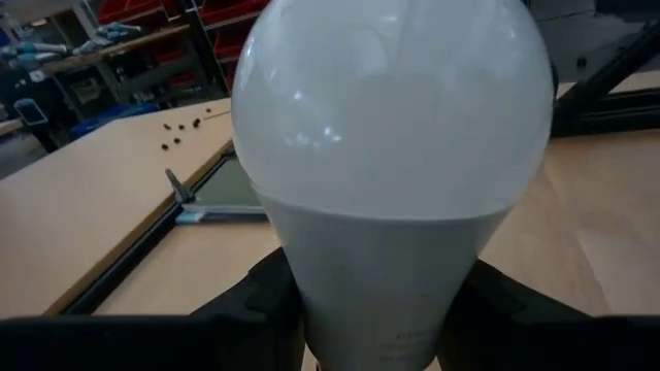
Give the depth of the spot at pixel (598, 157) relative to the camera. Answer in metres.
around 0.372 metres

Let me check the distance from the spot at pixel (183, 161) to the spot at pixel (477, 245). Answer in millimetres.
around 702 millimetres

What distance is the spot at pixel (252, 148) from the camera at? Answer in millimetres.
around 62 millimetres

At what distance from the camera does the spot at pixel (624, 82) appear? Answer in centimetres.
around 46.7 centimetres

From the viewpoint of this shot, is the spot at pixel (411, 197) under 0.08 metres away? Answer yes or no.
yes

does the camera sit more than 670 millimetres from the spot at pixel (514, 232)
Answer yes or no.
no

